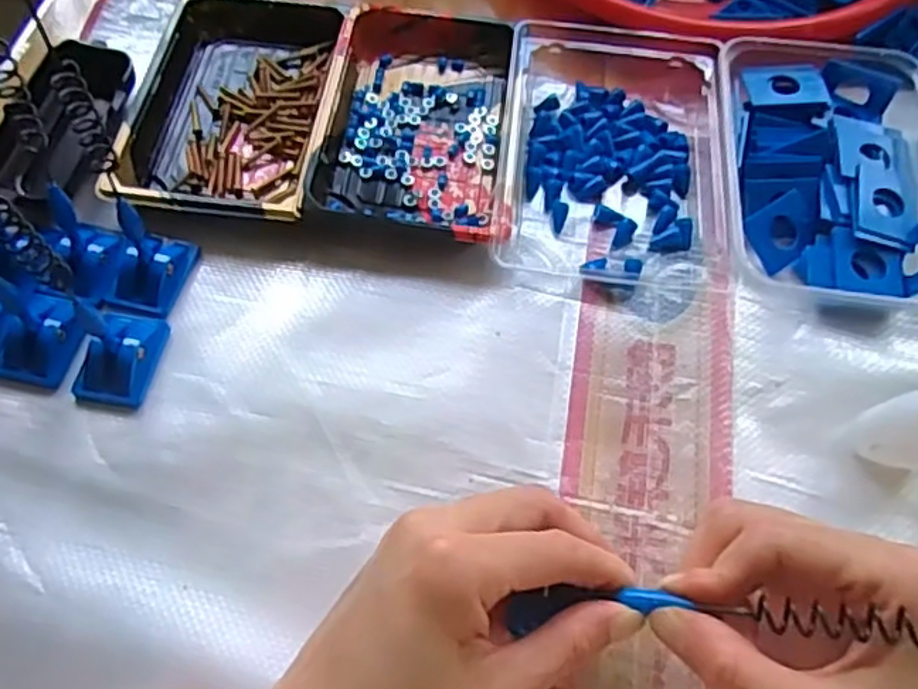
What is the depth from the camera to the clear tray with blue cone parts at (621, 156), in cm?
44.7
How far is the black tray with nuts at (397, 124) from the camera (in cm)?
45.4
